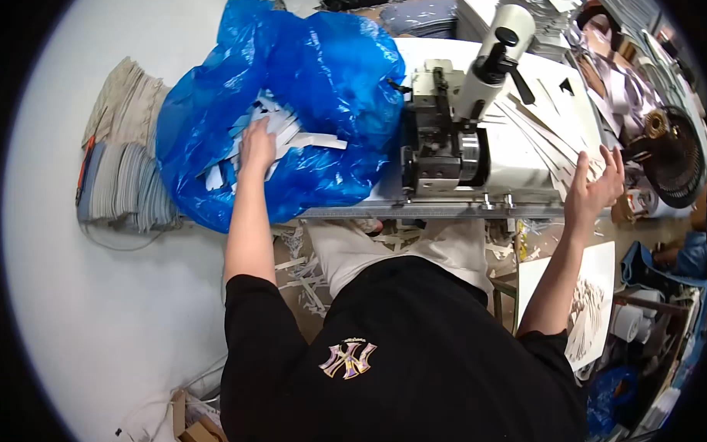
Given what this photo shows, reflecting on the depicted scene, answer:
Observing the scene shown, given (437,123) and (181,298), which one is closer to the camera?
(437,123)

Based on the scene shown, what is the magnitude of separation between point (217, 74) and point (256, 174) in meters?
0.241

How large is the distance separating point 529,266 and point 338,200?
646 mm

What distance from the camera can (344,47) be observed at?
1.316 ft

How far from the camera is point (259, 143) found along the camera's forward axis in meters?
0.442

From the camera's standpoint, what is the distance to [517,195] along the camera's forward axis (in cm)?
42.5

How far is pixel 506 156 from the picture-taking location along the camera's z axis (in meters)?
0.336

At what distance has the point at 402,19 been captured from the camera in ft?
3.206

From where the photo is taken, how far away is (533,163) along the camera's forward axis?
0.321 m

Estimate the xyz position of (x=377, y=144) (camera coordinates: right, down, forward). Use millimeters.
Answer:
(49, -160, 472)

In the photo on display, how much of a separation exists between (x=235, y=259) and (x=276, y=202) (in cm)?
21.4

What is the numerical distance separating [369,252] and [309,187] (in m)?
0.275

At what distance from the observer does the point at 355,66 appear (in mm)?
412

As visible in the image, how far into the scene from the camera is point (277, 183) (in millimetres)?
520

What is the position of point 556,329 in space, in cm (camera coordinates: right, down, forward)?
(34.1, 18.6, 25.6)

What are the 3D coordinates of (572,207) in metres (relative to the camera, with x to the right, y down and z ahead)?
(0.319, -0.019, 0.235)

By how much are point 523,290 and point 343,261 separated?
1.950 feet

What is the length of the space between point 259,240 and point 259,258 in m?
0.030

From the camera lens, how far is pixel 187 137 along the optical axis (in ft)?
1.201
